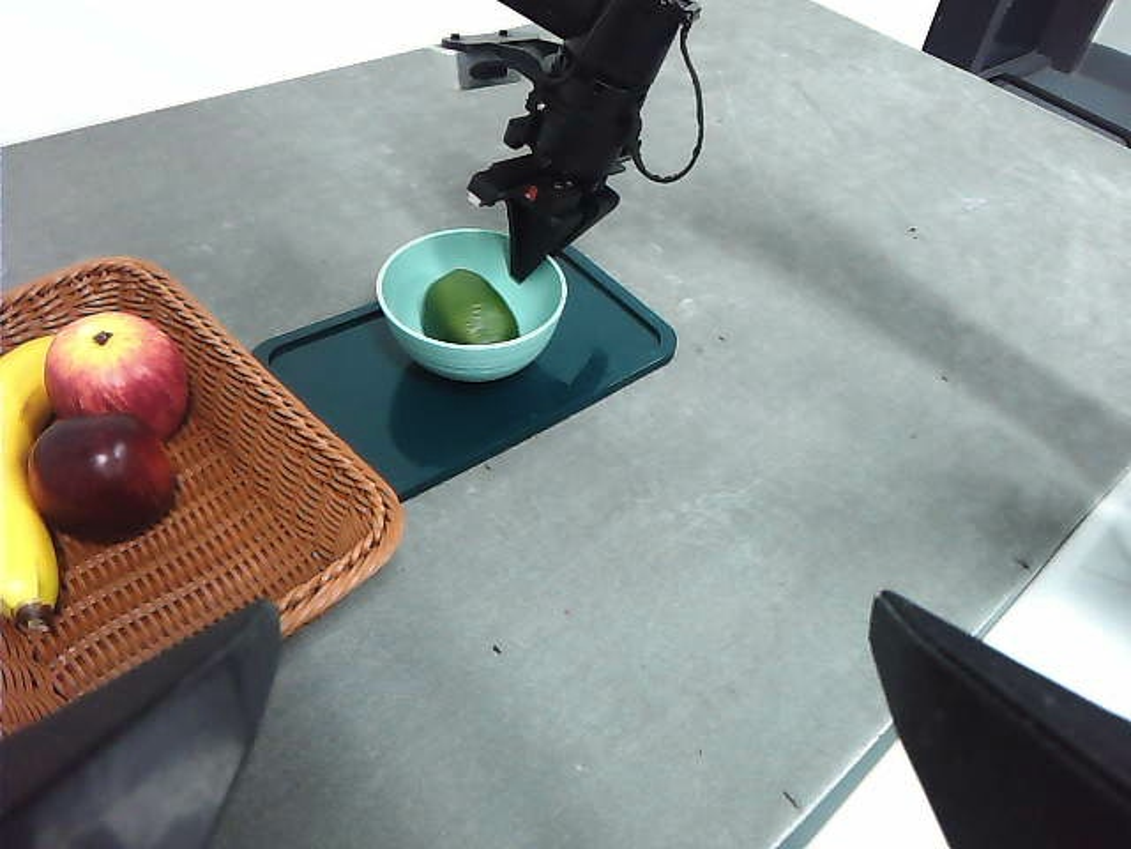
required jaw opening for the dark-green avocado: 58mm
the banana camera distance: 378mm
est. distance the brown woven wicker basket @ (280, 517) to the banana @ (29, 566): 116mm
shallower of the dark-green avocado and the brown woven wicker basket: the brown woven wicker basket
